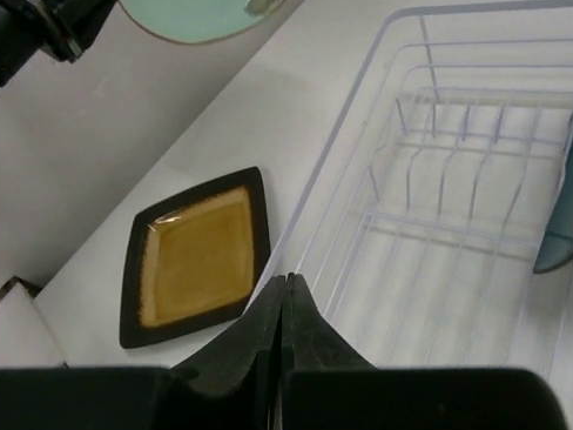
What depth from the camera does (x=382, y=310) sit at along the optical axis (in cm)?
42.9

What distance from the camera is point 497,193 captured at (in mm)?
440

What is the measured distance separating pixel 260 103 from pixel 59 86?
0.869ft

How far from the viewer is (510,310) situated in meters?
0.38

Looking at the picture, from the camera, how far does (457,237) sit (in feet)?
1.43

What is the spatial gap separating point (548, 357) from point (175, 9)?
43.2 centimetres

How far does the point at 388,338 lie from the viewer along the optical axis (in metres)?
0.41

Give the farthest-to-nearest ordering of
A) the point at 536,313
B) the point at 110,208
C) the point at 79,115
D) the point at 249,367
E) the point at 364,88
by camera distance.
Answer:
the point at 110,208 > the point at 79,115 > the point at 364,88 > the point at 536,313 > the point at 249,367

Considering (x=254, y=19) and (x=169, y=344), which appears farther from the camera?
(x=169, y=344)

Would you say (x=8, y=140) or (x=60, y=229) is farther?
(x=60, y=229)

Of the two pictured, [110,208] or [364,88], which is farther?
[110,208]

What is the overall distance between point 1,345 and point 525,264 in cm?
65.6

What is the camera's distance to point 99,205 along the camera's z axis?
72.7 cm

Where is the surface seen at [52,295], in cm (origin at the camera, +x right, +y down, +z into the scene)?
(-32.5, 11.2, 65.1)

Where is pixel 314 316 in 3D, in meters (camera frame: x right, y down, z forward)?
(0.006, 0.023, 0.105)

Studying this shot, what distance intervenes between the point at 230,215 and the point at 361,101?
216 mm

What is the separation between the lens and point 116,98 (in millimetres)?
669

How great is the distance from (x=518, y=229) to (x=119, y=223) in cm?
51.8

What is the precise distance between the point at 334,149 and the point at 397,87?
112 millimetres

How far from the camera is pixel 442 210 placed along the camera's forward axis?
45.6 cm

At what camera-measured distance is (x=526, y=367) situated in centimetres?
35.3

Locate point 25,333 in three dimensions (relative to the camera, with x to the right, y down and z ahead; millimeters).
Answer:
(-351, 159, 629)

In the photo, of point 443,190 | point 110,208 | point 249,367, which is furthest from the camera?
point 110,208
